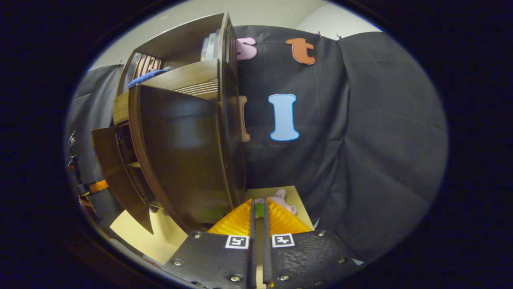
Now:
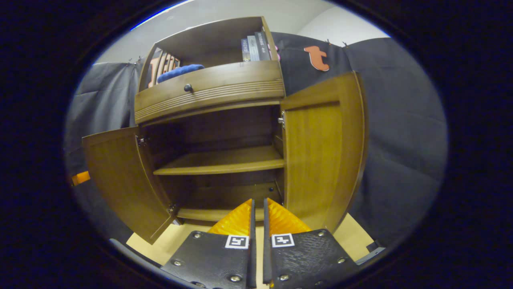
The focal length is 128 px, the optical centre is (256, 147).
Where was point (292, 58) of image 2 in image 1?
[271, 51]
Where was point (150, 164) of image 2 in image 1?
[126, 158]
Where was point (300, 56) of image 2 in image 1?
[281, 49]
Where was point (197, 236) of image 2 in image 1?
on the gripper
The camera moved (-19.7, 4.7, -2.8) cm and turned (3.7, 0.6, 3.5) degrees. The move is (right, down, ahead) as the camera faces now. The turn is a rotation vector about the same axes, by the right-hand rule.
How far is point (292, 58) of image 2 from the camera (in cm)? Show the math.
Match in image 1: (271, 51)
Lens distortion: too large to triangulate
Depth ≈ 63.3 cm
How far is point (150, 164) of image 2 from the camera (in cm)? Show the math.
Match in image 1: (126, 158)
Lens distortion: too large to triangulate
Depth ≈ 40.3 cm
